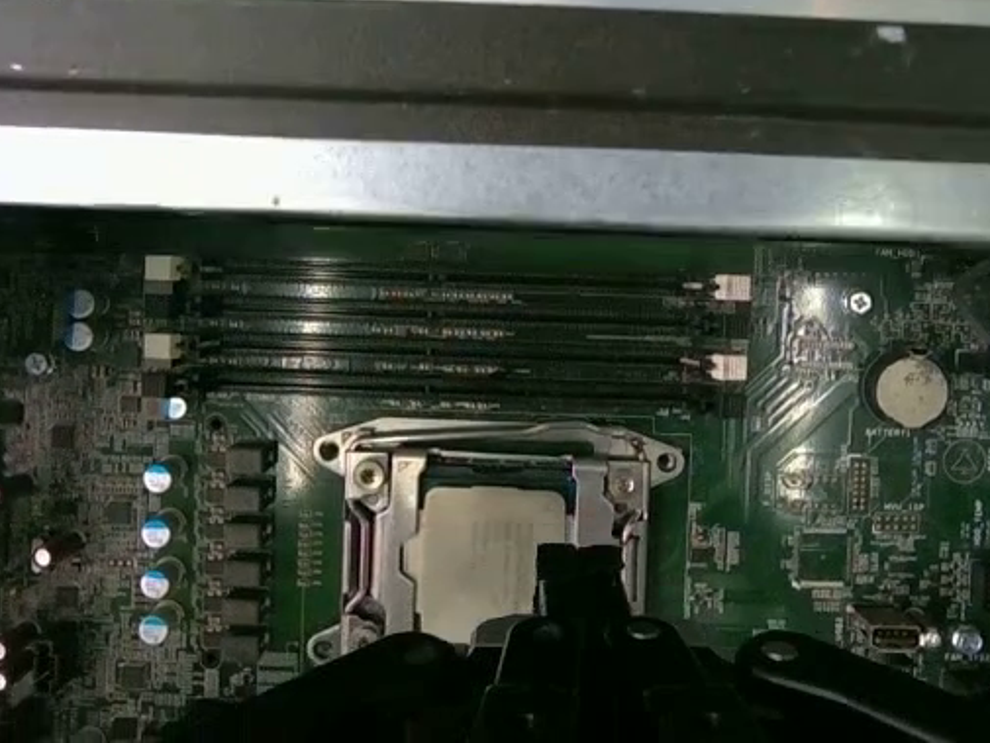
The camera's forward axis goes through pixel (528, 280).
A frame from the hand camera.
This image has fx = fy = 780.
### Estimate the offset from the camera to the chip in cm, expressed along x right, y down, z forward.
(-1.4, 7.4, 20.9)

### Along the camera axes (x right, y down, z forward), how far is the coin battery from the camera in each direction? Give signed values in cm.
(10.4, 2.8, 21.1)

